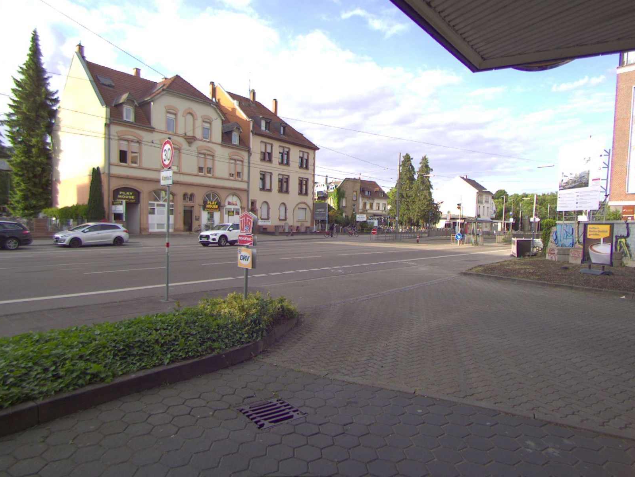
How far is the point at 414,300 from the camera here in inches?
349

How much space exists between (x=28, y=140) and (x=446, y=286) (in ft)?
140

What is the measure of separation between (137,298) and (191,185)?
32.1 metres

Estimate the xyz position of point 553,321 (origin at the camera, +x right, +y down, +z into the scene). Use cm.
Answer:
(396, 134, 678)

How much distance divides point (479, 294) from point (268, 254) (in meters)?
11.6

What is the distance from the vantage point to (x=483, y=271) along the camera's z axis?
13.2 metres

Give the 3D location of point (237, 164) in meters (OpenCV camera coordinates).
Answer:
(-8.98, -7.97, 43.31)

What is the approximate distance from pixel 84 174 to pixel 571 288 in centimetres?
3632

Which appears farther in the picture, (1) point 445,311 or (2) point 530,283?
(2) point 530,283

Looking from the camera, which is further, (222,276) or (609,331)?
(222,276)

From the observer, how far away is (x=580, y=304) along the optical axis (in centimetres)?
821

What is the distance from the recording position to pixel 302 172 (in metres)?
52.0

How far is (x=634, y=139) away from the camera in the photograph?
33.3 meters

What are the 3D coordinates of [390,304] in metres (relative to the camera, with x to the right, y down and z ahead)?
(1.55, 1.35, 8.45)

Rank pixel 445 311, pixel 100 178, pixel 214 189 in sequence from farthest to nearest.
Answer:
1. pixel 214 189
2. pixel 100 178
3. pixel 445 311

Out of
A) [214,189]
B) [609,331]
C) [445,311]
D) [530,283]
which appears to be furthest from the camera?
[214,189]

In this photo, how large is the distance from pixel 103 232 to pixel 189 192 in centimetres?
1470

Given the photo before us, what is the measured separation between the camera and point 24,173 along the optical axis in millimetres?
37713

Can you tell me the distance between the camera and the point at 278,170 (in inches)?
1903

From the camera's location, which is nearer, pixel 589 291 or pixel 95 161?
pixel 589 291

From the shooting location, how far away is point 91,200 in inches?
1204

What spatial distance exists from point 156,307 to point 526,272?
10683mm

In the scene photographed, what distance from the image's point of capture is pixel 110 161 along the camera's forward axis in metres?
31.9
